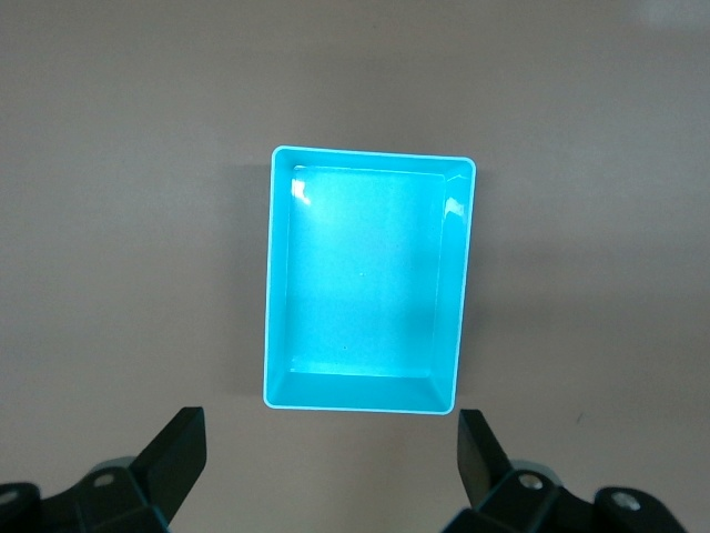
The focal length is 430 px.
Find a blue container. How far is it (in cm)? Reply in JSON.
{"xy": [371, 228], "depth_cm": 61.5}
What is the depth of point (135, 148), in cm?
58.8
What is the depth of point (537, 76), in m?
0.598
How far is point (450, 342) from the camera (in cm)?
56.6
